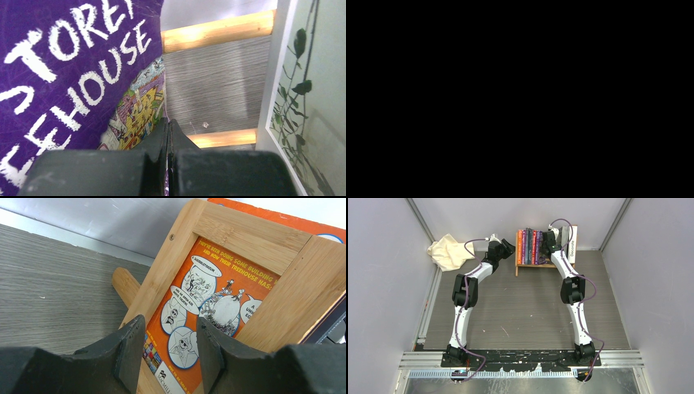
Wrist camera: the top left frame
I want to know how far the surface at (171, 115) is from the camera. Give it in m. 0.244 m
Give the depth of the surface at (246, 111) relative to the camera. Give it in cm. 22.5 cm
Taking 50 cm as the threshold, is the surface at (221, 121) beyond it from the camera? no
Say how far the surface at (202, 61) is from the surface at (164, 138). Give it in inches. 6.6 in
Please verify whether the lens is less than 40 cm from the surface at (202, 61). yes
